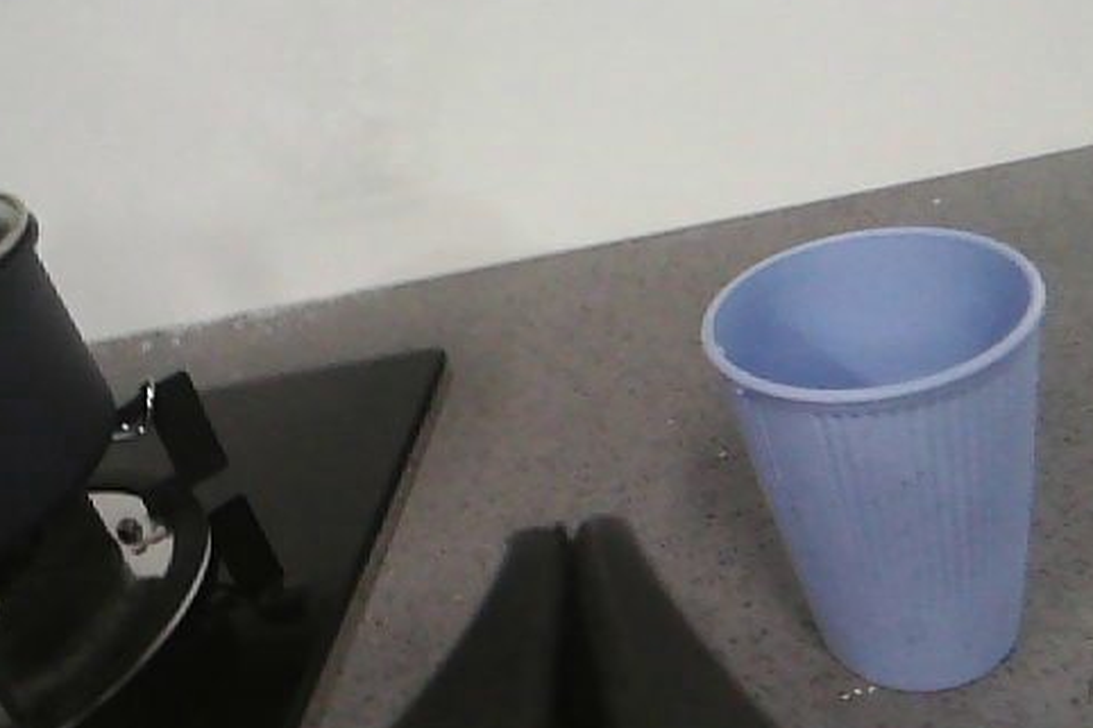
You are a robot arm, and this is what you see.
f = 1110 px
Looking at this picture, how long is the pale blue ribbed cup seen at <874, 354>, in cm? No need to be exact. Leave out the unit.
12
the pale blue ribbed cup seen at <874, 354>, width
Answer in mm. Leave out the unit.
69
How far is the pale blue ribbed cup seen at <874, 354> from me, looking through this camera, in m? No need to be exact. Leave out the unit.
0.32
